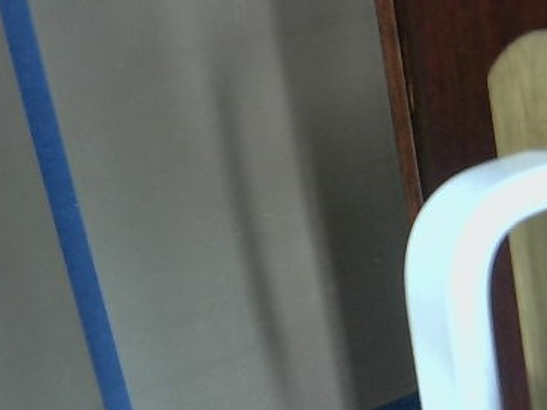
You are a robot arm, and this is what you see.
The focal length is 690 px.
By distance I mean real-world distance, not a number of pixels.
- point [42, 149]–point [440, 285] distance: 15.7 centimeters.
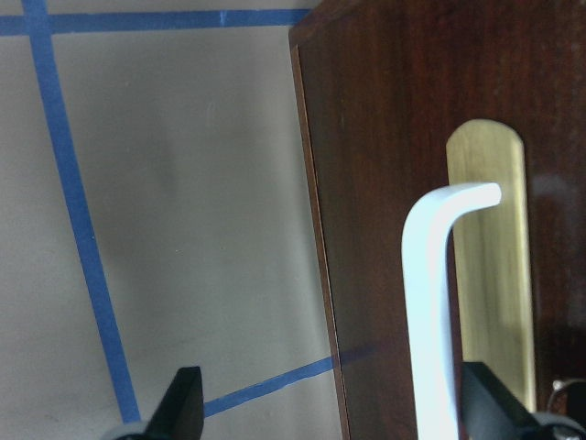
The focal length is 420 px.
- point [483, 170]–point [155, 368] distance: 21.9 centimeters.
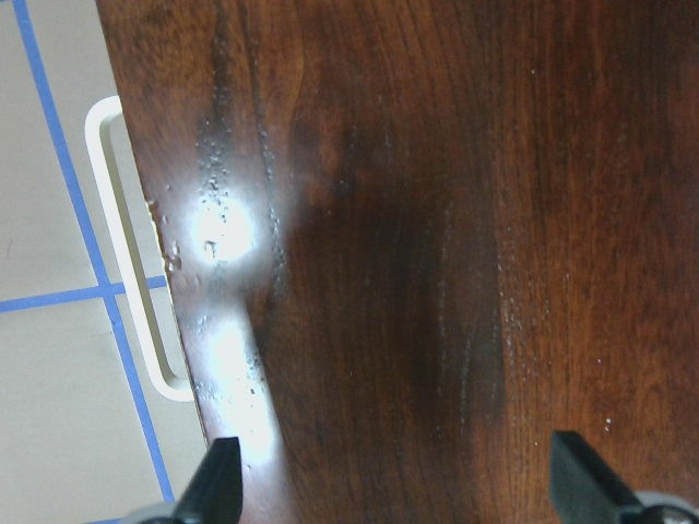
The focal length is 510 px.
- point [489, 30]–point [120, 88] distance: 14.6 centimeters.
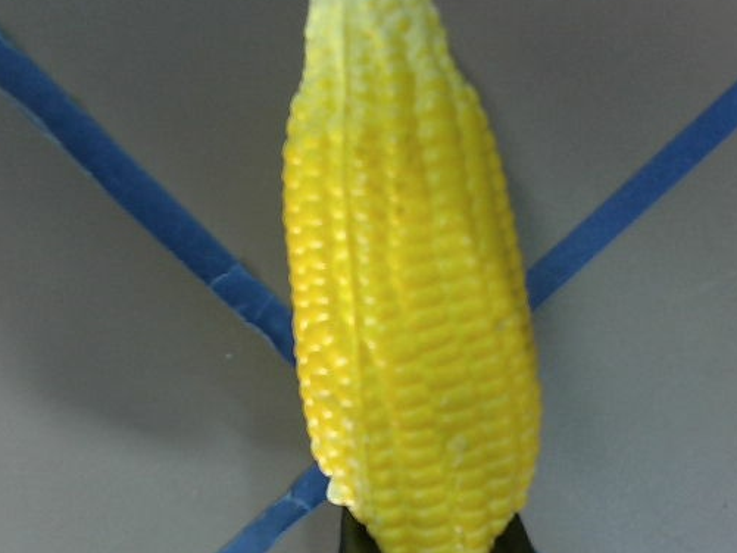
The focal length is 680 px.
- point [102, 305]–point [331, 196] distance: 7.5 centimeters.
